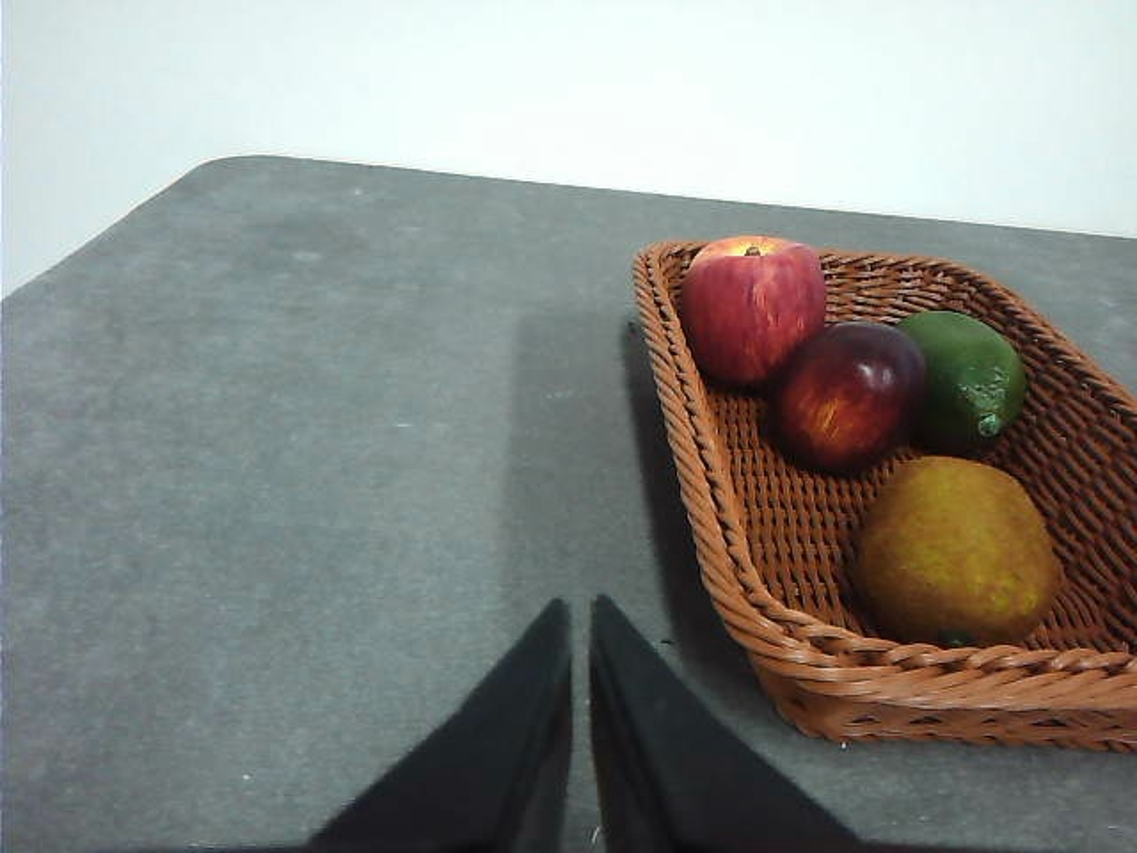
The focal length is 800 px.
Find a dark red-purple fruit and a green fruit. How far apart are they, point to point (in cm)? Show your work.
Dark red-purple fruit: at (846, 391), depth ≈ 32.4 cm
Green fruit: at (965, 377), depth ≈ 34.6 cm
Difference across the image ≈ 5.8 cm
Depth difference = 34.6 - 32.4 = 2.2 cm
Total distance = sqrt(difference across the image^2 + depth difference^2) = sqrt(5.8^2 + 2.2^2) = 6.2 cm
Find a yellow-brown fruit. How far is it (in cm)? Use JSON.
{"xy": [954, 551], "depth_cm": 25.0}
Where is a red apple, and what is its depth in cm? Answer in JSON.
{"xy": [752, 304], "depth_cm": 36.7}
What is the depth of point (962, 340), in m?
0.357
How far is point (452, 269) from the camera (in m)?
0.529
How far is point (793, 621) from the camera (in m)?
0.203
